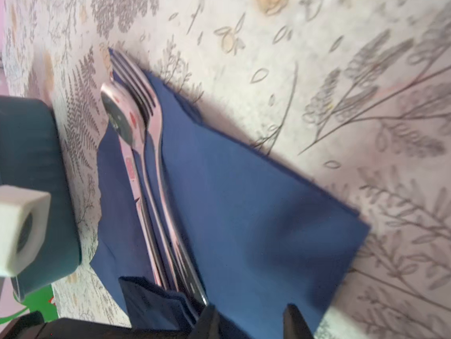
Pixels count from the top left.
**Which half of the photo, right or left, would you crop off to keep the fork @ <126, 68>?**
right

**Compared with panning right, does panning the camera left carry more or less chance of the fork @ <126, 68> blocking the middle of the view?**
more

